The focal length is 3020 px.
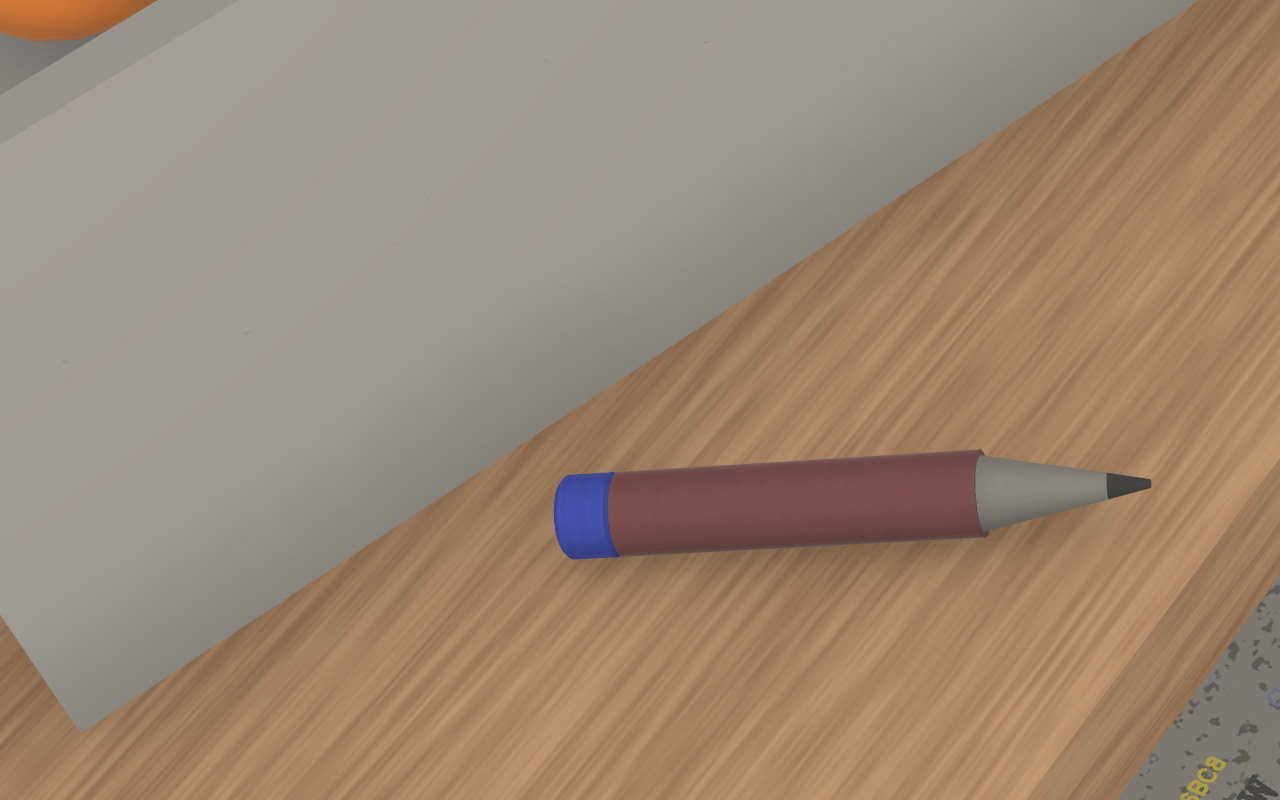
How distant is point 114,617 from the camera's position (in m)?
0.542

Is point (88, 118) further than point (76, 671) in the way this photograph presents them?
No

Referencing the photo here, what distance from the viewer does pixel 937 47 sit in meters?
0.573

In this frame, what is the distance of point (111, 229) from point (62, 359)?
2.5cm

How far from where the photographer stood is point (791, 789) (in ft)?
1.644

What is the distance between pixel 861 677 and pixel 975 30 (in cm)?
13.6

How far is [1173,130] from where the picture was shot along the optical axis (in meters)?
0.581

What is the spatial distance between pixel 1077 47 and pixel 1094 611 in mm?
135

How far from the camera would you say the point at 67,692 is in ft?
1.790

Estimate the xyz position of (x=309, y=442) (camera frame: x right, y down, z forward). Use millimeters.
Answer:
(-60, 8, 544)

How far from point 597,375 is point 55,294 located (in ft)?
0.383

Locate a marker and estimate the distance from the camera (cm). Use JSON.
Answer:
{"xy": [816, 502], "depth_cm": 52.4}

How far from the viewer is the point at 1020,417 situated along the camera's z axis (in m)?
0.543

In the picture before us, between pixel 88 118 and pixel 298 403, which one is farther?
pixel 298 403

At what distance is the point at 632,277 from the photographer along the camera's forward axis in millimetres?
564

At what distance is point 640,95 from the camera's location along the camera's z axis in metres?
0.541

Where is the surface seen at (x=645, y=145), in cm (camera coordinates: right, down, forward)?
(0.1, -4.6, 54.8)

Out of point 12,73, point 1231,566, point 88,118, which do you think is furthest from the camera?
point 12,73
